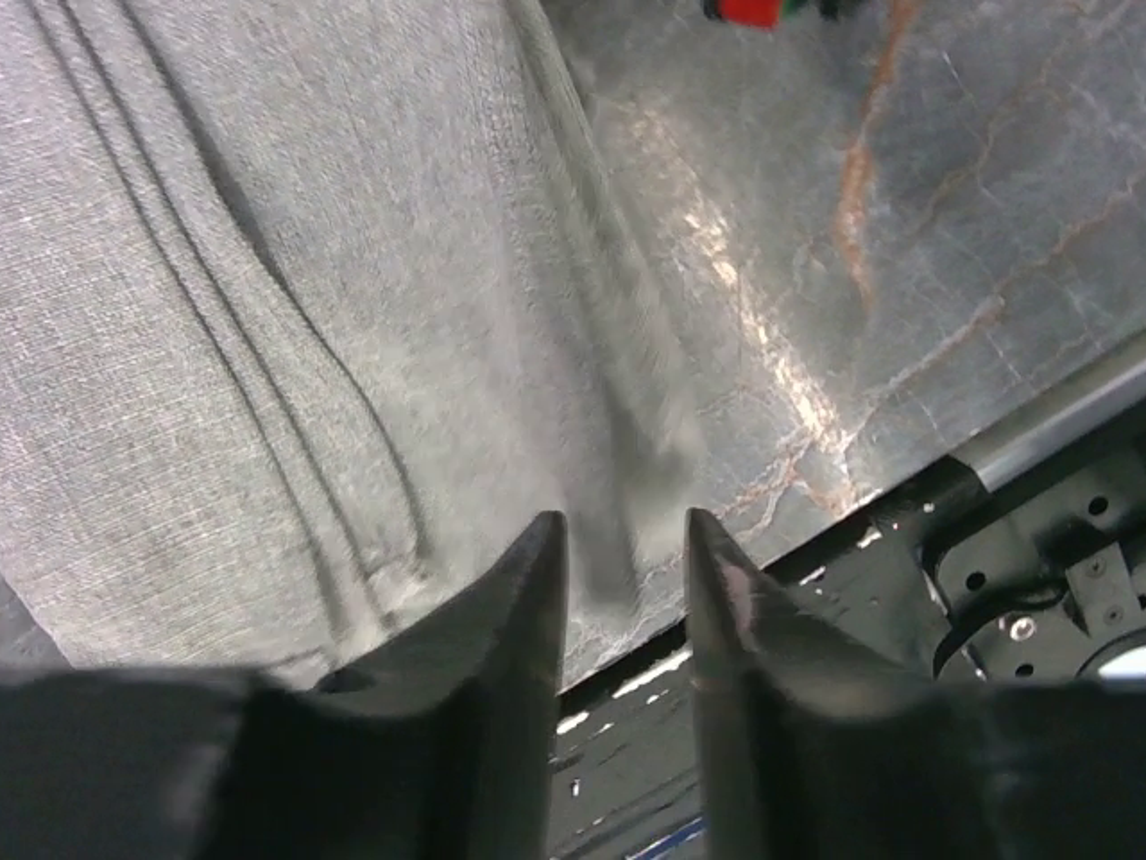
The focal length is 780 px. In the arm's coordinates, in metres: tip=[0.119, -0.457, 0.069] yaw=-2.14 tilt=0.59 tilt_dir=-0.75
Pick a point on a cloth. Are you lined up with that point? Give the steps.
Cloth: pixel (271, 344)
Where the gripper would land: (601, 441)
Gap right in the picture ≈ -0.078 m
Gap up in the picture ≈ 0.027 m
Picture right, in the arm's axes = (cos(yaw), sin(yaw)) = (cos(-2.14), sin(-2.14)) = (-0.539, -0.842)
Picture up, in the arm's axes = (-sin(yaw), cos(yaw)) = (0.842, -0.539)
Move = gap right × picture right + gap up × picture up = -0.078 × (-0.539, -0.842) + 0.027 × (0.842, -0.539) = (0.065, 0.051) m
New position = tip + move = (0.119, -0.457) + (0.065, 0.051) = (0.184, -0.406) m
Length of the move = √(0.065² + 0.051²) = 0.083 m
Lined up (within 0.02 m)? 0.083 ≥ 0.02, so no
